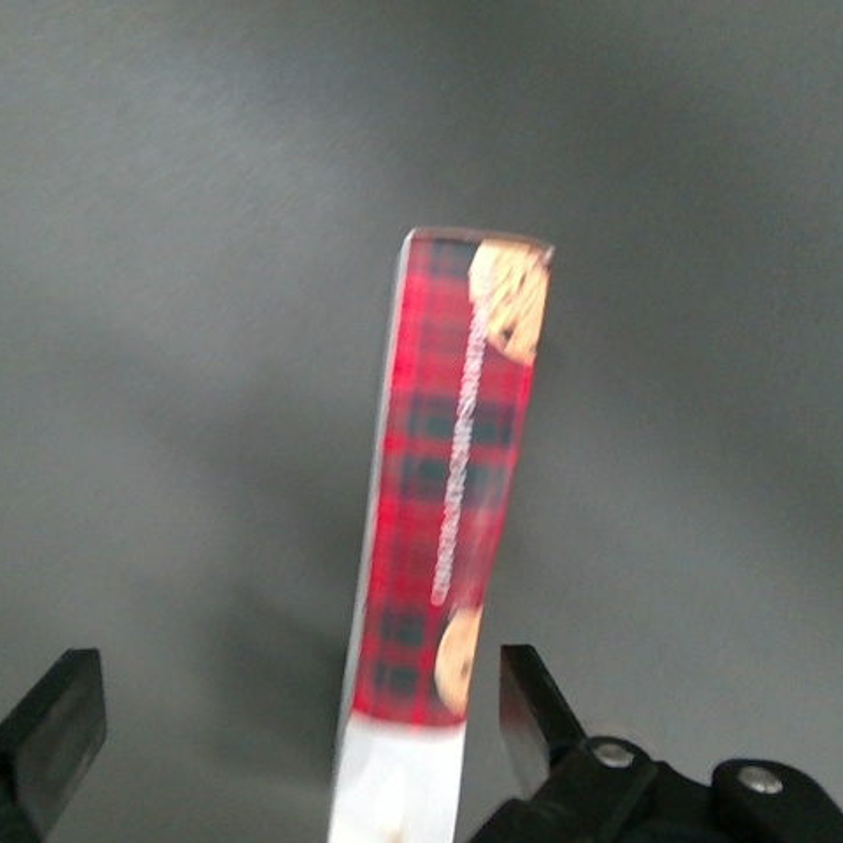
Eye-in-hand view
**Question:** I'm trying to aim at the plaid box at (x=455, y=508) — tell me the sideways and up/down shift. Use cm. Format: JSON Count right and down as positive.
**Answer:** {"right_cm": 4.5, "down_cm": -2.3}

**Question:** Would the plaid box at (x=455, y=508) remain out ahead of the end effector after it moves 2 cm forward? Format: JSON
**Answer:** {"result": true}

